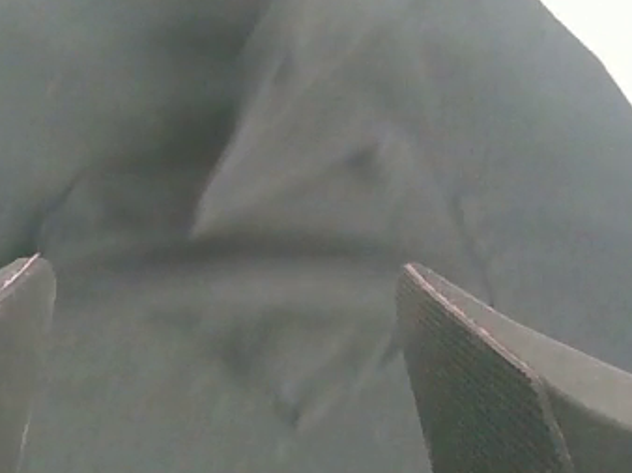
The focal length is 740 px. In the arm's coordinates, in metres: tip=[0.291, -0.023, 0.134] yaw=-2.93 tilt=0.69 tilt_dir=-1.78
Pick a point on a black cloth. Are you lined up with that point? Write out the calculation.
Black cloth: pixel (258, 81)
Where the gripper would land, going straight down: (114, 162)
Offset right in the image ~ 0.053 m
Offset up in the image ~ 0.027 m
Image right, in the arm's axes = (cos(yaw), sin(yaw)) = (cos(-2.93), sin(-2.93)) = (-0.978, -0.210)
Image up, in the arm's axes = (-sin(yaw), cos(yaw)) = (0.210, -0.978)
Move = offset right * image right + offset up * image up = 0.053 * (-0.978, -0.210) + 0.027 * (0.210, -0.978) = (-0.046, -0.038) m
Target = tip + move = (0.291, -0.023) + (-0.046, -0.038) = (0.245, -0.061) m
Distance to move = sqrt((-0.046)**2 + (-0.038)**2) = 0.060 m
Lined up (within 0.02 m)? 0.060 >= 0.02, so no
